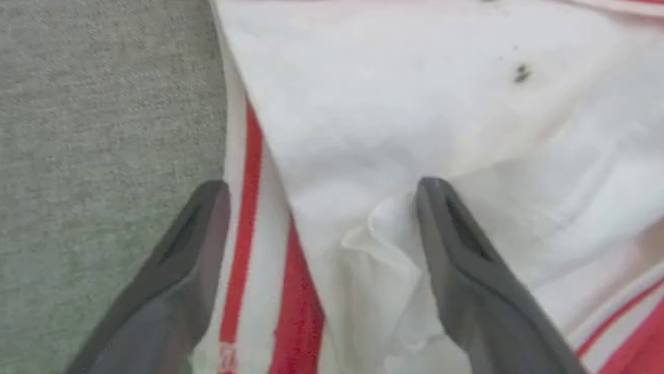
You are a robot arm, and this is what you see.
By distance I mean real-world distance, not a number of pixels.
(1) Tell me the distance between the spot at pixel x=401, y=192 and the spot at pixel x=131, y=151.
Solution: Best guess: 62 millimetres.
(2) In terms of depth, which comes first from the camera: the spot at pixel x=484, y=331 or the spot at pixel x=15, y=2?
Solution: The spot at pixel x=484, y=331 is nearer.
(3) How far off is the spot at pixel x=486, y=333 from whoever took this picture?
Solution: It's about 76 millimetres away.
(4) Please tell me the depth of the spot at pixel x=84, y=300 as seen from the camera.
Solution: The spot at pixel x=84, y=300 sits about 102 millimetres away.
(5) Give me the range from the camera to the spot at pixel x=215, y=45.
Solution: It's roughly 123 millimetres from the lens.
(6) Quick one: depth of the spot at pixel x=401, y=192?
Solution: Maybe 111 millimetres.
